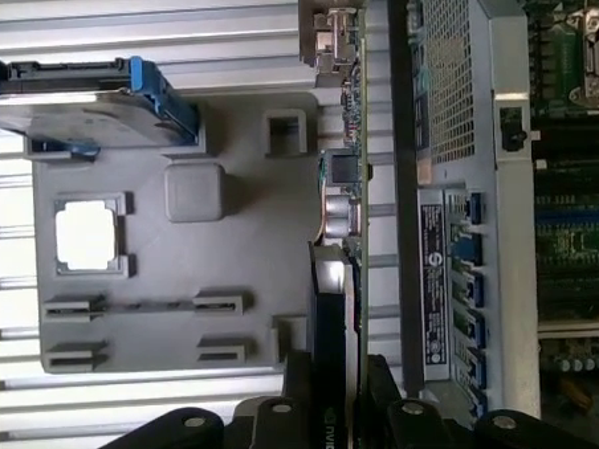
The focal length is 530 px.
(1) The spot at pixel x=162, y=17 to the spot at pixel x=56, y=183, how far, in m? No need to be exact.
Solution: My estimate is 0.15 m.
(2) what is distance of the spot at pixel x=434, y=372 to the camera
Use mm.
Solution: Roughly 388 mm.
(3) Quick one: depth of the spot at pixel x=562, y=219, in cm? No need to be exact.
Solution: The camera is 38 cm from the spot at pixel x=562, y=219.
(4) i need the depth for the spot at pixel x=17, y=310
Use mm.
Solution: The spot at pixel x=17, y=310 sits about 402 mm away.
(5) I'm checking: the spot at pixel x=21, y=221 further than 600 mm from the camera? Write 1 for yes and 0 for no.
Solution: 0
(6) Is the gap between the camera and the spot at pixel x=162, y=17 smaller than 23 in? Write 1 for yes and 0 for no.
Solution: 1
